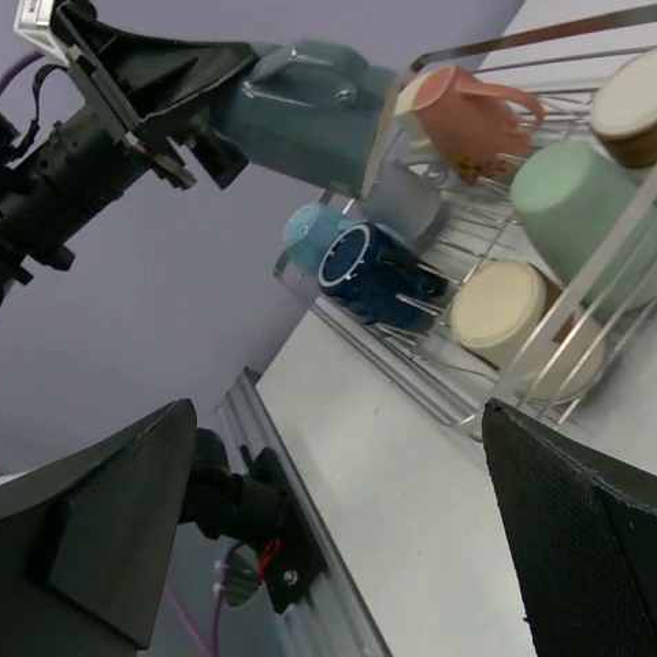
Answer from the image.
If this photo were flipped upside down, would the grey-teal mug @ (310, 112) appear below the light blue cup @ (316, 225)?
yes
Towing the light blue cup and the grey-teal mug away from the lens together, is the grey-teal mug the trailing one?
yes
